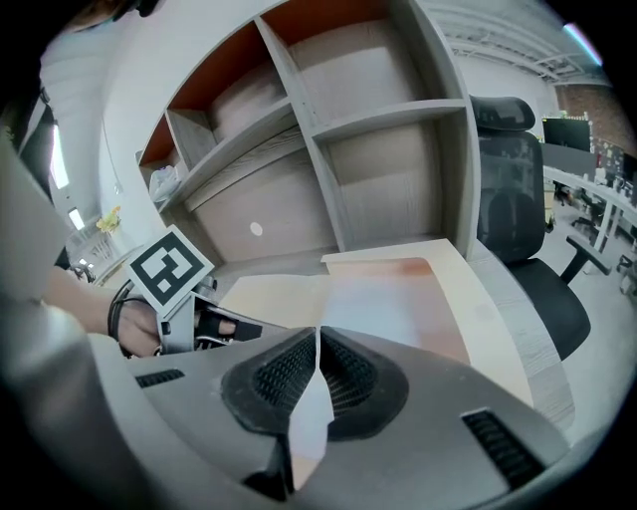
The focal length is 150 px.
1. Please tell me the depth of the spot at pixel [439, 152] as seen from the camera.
23.2 cm
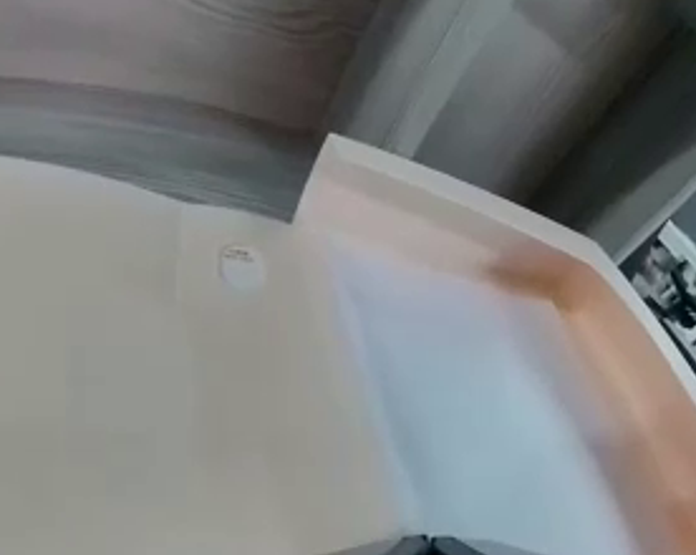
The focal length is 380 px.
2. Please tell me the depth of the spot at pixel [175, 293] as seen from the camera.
15.0 cm
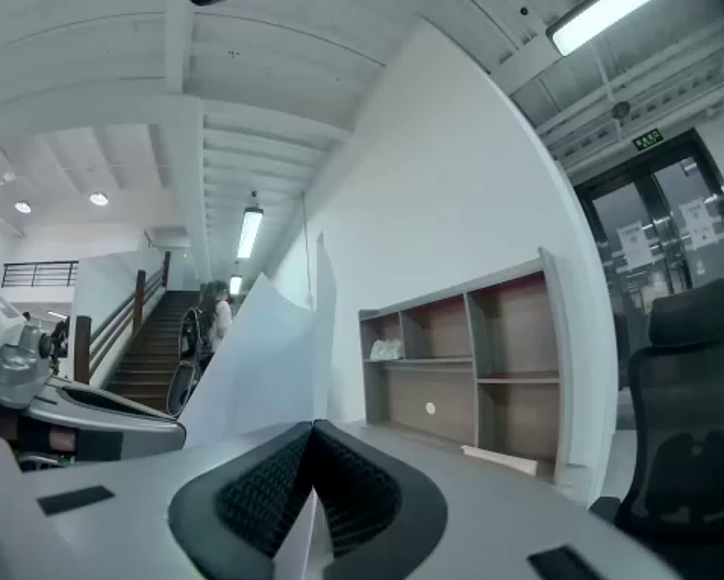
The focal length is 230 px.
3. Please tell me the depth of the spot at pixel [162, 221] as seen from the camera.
325.1 cm
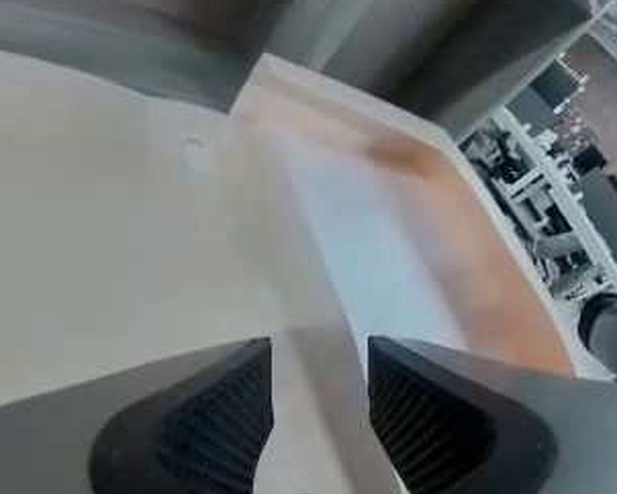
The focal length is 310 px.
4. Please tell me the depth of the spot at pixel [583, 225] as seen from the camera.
151.2 cm
